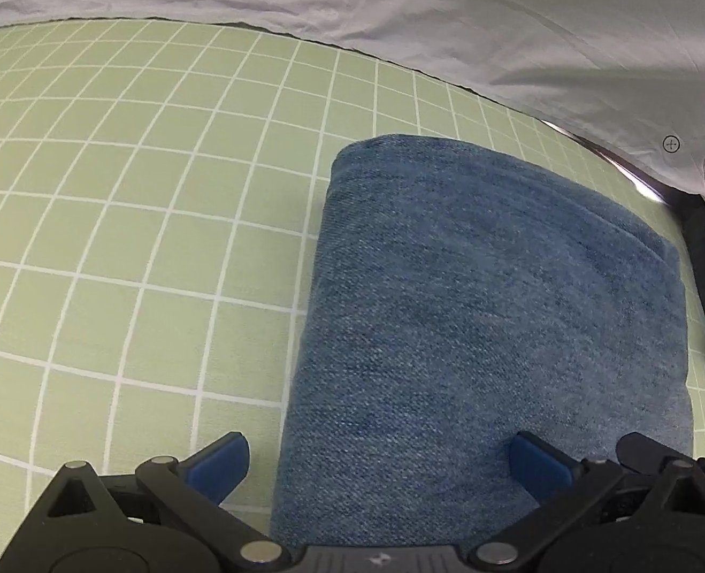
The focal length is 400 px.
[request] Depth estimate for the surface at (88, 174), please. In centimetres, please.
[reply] Roughly 16.1 cm.
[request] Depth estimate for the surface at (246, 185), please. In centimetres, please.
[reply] Roughly 18.9 cm.
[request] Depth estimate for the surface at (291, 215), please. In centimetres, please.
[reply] Roughly 18.9 cm.
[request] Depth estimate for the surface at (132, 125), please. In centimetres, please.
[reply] Roughly 18.6 cm.
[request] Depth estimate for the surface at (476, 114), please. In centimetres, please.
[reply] Roughly 31.2 cm.
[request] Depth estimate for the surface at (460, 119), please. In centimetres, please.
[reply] Roughly 29.6 cm.
